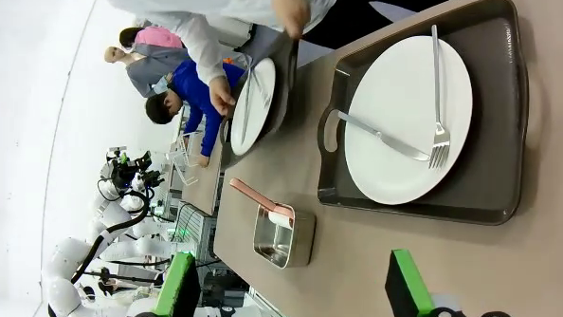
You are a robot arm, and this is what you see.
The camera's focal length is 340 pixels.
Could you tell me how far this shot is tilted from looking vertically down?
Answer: 64°
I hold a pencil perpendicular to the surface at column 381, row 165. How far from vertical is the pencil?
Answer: 9°
